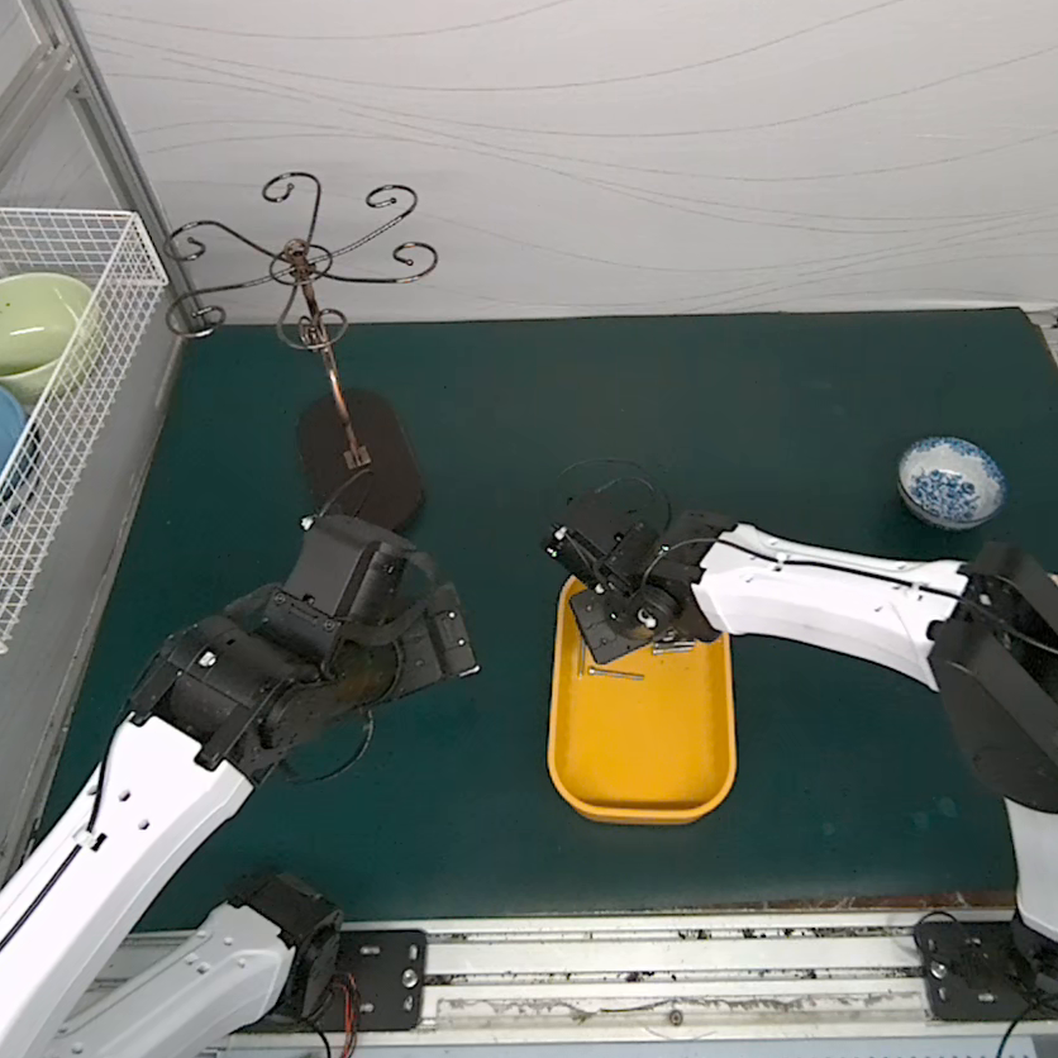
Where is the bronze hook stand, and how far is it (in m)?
(361, 461), 1.072 m
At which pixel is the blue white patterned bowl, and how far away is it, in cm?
(953, 484), 105.9 cm
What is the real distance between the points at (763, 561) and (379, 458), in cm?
58.8
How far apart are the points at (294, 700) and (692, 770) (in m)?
0.474
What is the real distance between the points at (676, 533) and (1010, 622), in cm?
23.2
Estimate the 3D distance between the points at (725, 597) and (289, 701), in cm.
28.1
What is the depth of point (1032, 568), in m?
0.528
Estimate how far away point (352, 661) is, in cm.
58.4
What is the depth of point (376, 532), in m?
0.596
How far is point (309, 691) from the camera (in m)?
0.510
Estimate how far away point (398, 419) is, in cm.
110.4
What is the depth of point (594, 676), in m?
0.923
